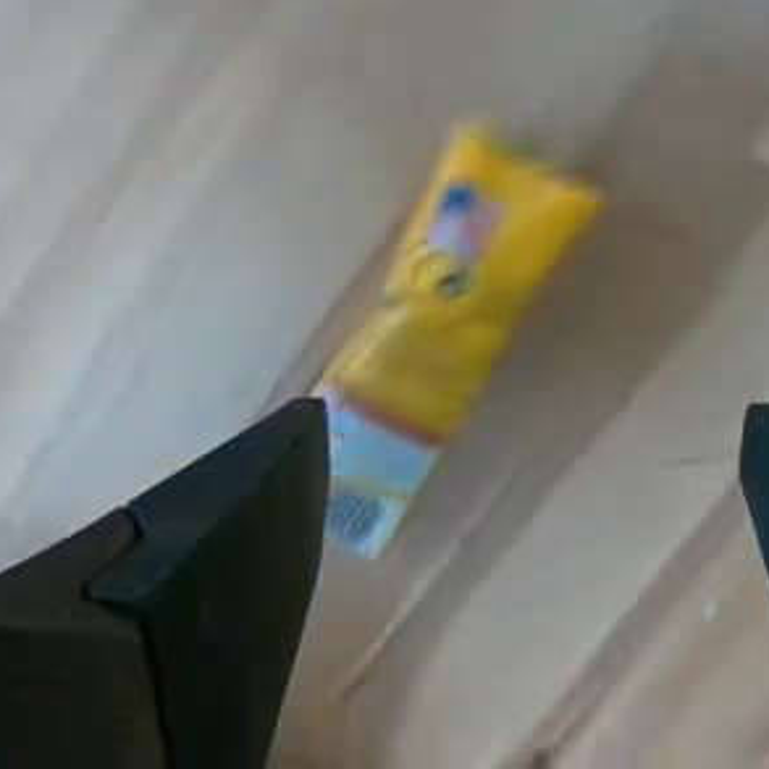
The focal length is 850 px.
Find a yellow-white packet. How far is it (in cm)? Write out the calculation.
Position in the image: (447, 324)
Opposite edges: (373, 307), (489, 380)
Apparent size = sqrt((489 - 373)^2 + (380 - 307)^2) = 137 px
Actual size: about 2.9 cm
Depth = focal length * actual size / apparent size = 850 * 2.9 / 137 = 18.0 cm
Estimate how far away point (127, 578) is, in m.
0.064
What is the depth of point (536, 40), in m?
0.188
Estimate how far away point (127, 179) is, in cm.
19.6
